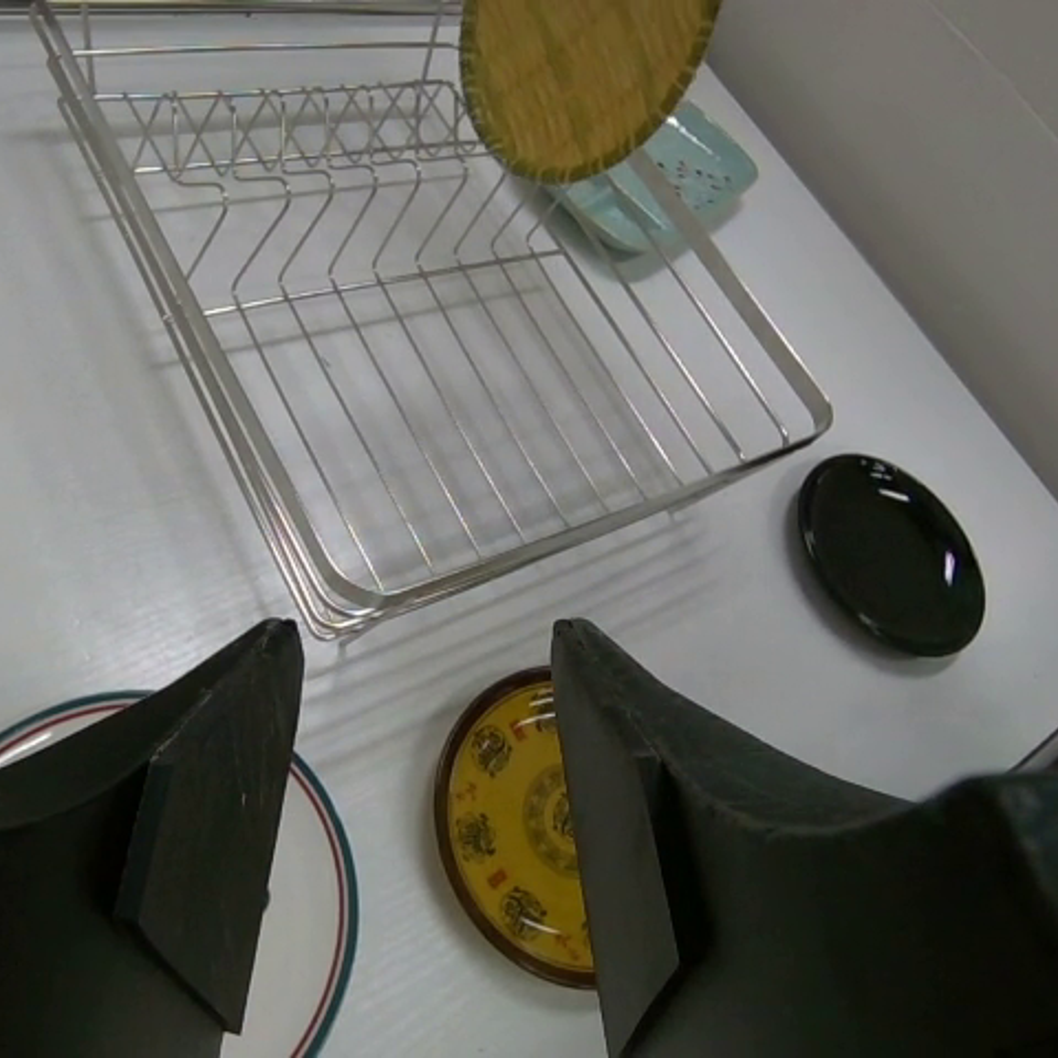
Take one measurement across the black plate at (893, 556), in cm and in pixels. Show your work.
Physical size ≈ 14.8 cm
Edge pixels: (811, 473), (973, 635)
Size in pixels = sqrt((973 - 811)^2 + (635 - 473)^2) = 229 px
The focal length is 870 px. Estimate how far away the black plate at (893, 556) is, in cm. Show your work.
Depth = focal length * physical size / size in pixels = 870 * 14.8 / 229 = 56.2 cm
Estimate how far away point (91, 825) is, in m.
0.066
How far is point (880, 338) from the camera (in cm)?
71.0
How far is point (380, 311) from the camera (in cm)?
53.8
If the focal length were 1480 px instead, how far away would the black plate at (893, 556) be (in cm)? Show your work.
Depth = focal length * physical size / size in pixels = 1480 * 14.8 / 229 = 95.7 cm
